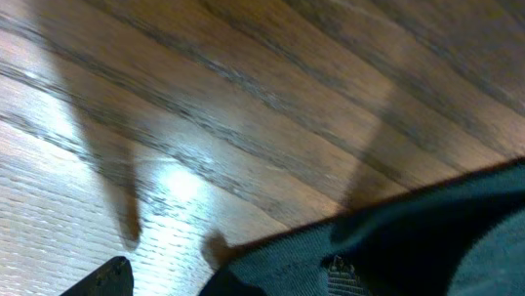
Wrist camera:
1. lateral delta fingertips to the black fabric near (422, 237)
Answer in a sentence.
Measured sideways from the fingers, the position of the black fabric near (422, 237) is 6 cm right.
